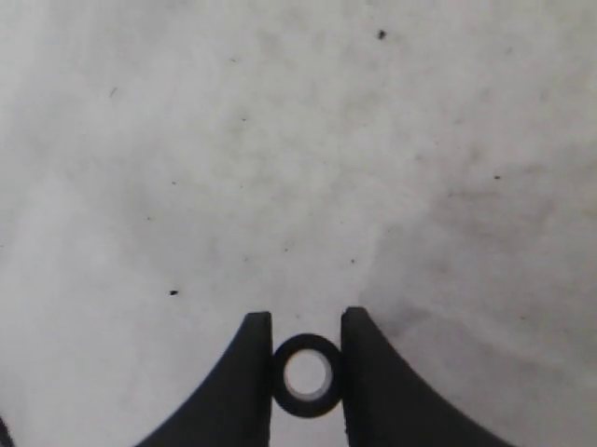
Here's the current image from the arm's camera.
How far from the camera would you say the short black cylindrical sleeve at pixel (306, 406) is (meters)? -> 0.101 metres
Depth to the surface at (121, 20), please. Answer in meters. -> 0.181 metres
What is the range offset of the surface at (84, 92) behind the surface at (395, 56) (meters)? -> 0.066 metres
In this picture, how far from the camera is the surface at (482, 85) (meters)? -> 0.121 metres
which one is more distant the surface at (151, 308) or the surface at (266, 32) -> The surface at (151, 308)
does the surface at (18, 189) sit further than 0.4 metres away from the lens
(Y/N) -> N
